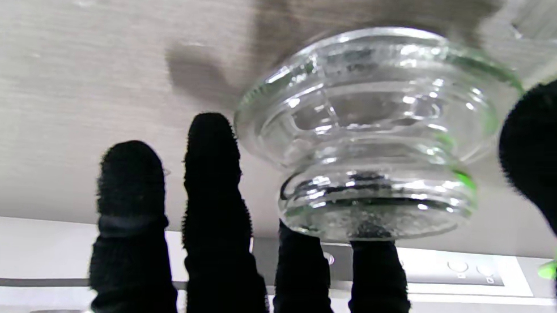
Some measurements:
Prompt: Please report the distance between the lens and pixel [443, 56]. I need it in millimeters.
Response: 82 millimeters.

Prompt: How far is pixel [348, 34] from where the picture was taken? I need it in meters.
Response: 0.083 meters.

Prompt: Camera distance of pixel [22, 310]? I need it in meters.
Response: 0.376 meters.

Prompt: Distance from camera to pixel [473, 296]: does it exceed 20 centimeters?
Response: Yes.

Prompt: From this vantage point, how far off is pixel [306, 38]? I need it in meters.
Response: 0.087 meters.

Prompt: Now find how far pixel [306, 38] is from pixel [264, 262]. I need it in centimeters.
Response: 38.2 centimeters.

